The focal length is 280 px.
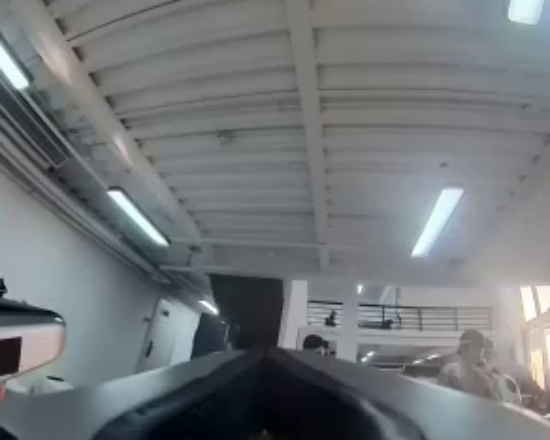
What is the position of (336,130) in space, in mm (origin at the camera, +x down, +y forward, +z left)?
(-647, 1972, -444)

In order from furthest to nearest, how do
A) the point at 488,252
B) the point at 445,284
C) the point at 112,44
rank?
the point at 445,284
the point at 488,252
the point at 112,44

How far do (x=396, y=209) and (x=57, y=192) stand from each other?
11.689ft

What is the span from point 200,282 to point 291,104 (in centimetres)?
404.4

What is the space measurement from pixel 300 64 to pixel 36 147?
8.084ft

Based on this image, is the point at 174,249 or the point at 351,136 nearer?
the point at 351,136

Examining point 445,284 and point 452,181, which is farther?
point 445,284

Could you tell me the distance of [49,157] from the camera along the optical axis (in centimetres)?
224.4

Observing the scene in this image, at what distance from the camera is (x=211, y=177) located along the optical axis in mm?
2660

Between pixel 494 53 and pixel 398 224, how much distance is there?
6.258 feet

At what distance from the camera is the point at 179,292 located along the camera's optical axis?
5.53 meters

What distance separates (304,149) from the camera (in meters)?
2.18

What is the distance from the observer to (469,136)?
1.77 m

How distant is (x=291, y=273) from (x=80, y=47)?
3.48 metres

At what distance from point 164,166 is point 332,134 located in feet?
5.27

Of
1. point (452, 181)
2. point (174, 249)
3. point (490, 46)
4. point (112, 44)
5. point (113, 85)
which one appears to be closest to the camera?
point (490, 46)

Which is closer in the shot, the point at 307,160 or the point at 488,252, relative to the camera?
the point at 307,160

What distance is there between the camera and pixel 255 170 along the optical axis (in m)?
2.48

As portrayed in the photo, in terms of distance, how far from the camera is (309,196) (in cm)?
268.8

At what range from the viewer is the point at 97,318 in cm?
362.2

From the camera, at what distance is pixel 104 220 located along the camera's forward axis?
3.66 meters

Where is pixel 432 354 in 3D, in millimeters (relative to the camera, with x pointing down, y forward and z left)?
(4080, 7517, -4721)

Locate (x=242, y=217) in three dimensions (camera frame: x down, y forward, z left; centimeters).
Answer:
(-3.0, 319.6, 37.5)
